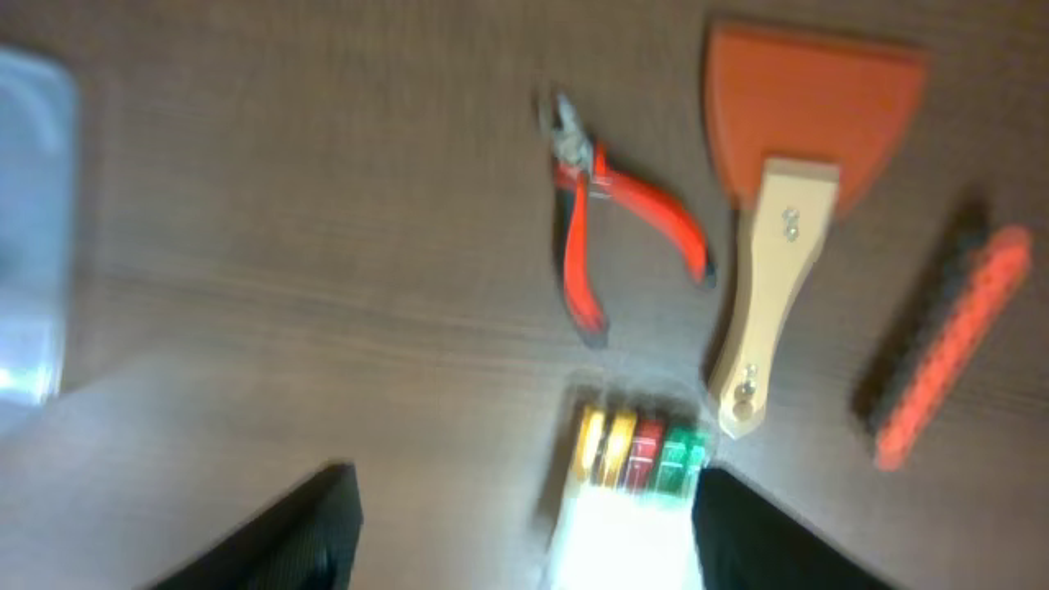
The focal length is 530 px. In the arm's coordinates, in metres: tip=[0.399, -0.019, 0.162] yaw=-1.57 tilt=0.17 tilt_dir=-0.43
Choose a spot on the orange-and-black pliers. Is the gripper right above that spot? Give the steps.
Orange-and-black pliers: at (587, 179)
Spot straight below the gripper: (497, 268)
Error right in the image ≈ 0.041 m
Error up in the image ≈ 0.043 m
Image right, in the arm's axes = (cos(yaw), sin(yaw)) = (cos(-1.57), sin(-1.57)) = (0.001, -1.000)
Image up, in the arm's axes = (-sin(yaw), cos(yaw)) = (1.000, 0.001)
Move = error right × image right + error up × image up = 0.041 × (0.001, -1.000) + 0.043 × (1.000, 0.001) = (0.043, -0.041) m
Target = tip + move = (0.399, -0.019) + (0.043, -0.041) = (0.442, -0.060) m
Length of the move = √(0.043² + (-0.041)²) = 0.059 m
Lined up (within 0.02 m)? 0.059 ≥ 0.02, so no
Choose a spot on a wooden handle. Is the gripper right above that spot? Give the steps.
Wooden handle: at (784, 226)
Spot straight below the gripper: (497, 268)
Error right in the image ≈ 0.132 m
Error up in the image ≈ 0.023 m
Image right, in the arm's axes = (cos(yaw), sin(yaw)) = (cos(-1.57), sin(-1.57)) = (0.001, -1.000)
Image up, in the arm's axes = (-sin(yaw), cos(yaw)) = (1.000, 0.001)
Move = error right × image right + error up × image up = 0.132 × (0.001, -1.000) + 0.023 × (1.000, 0.001) = (0.023, -0.132) m
Target = tip + move = (0.399, -0.019) + (0.023, -0.132) = (0.422, -0.151) m
Length of the move = √(0.023² + (-0.132)²) = 0.134 m
Lined up (within 0.02 m)? 0.134 ≥ 0.02, so no
